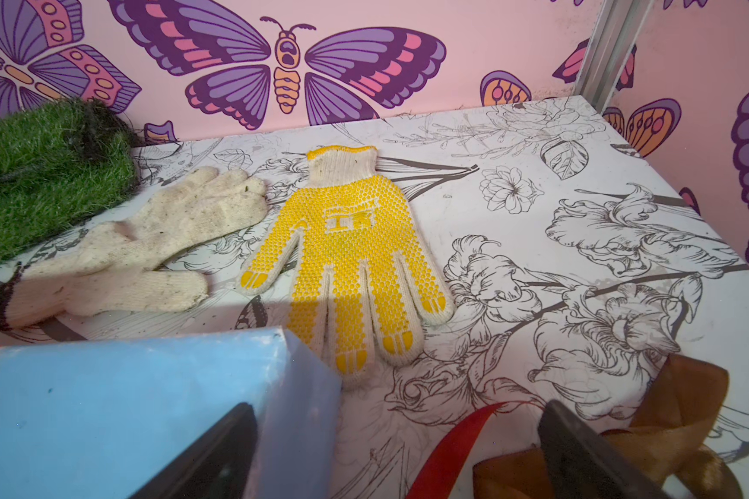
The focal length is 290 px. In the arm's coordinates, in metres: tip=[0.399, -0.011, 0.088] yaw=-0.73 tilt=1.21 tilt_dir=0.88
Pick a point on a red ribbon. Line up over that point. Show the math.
Red ribbon: at (446, 457)
Where the gripper would land: (409, 466)
Error right in the image ~ 0.019 m
Error up in the image ~ 0.002 m
Image right, in the arm's axes = (cos(yaw), sin(yaw)) = (cos(-0.73), sin(-0.73)) = (0.745, -0.667)
Image up, in the arm's axes = (-sin(yaw), cos(yaw)) = (0.667, 0.745)
Move = error right * image right + error up * image up = 0.019 * (0.745, -0.667) + 0.002 * (0.667, 0.745) = (0.015, -0.011) m
New position = tip + move = (0.399, -0.011) + (0.015, -0.011) = (0.414, -0.022) m
Length of the move = sqrt(0.015**2 + (-0.011)**2) = 0.019 m
Lined up already (within 0.02 m)? 0.019 < 0.02, so yes
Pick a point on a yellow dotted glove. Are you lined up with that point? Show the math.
Yellow dotted glove: at (351, 260)
Where the gripper would land: (409, 466)
Error right in the image ~ -0.043 m
Error up in the image ~ 0.126 m
Image right, in the arm's axes = (cos(yaw), sin(yaw)) = (cos(-0.73), sin(-0.73)) = (0.745, -0.667)
Image up, in the arm's axes = (-sin(yaw), cos(yaw)) = (0.667, 0.745)
Move = error right * image right + error up * image up = -0.043 * (0.745, -0.667) + 0.126 * (0.667, 0.745) = (0.052, 0.123) m
New position = tip + move = (0.399, -0.011) + (0.052, 0.123) = (0.451, 0.112) m
Length of the move = sqrt(0.052**2 + 0.123**2) = 0.134 m
Lined up (within 0.02 m)? 0.134 >= 0.02, so no
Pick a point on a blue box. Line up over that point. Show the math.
Blue box: at (123, 403)
Where the gripper would land: (409, 466)
Error right in the image ~ -0.099 m
Error up in the image ~ 0.005 m
Image right, in the arm's axes = (cos(yaw), sin(yaw)) = (cos(-0.73), sin(-0.73)) = (0.745, -0.667)
Image up, in the arm's axes = (-sin(yaw), cos(yaw)) = (0.667, 0.745)
Move = error right * image right + error up * image up = -0.099 * (0.745, -0.667) + 0.005 * (0.667, 0.745) = (-0.070, 0.070) m
New position = tip + move = (0.399, -0.011) + (-0.070, 0.070) = (0.329, 0.059) m
Length of the move = sqrt((-0.070)**2 + 0.070**2) = 0.099 m
Lined up already (within 0.02 m)? 0.099 >= 0.02, so no
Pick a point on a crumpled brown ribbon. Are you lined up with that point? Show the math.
Crumpled brown ribbon: at (688, 403)
Where the gripper would land: (409, 466)
Error right in the image ~ 0.139 m
Error up in the image ~ 0.021 m
Image right, in the arm's axes = (cos(yaw), sin(yaw)) = (cos(-0.73), sin(-0.73)) = (0.745, -0.667)
Image up, in the arm's axes = (-sin(yaw), cos(yaw)) = (0.667, 0.745)
Move = error right * image right + error up * image up = 0.139 * (0.745, -0.667) + 0.021 * (0.667, 0.745) = (0.118, -0.077) m
New position = tip + move = (0.399, -0.011) + (0.118, -0.077) = (0.517, -0.088) m
Length of the move = sqrt(0.118**2 + (-0.077)**2) = 0.141 m
Lined up (within 0.02 m)? 0.141 >= 0.02, so no
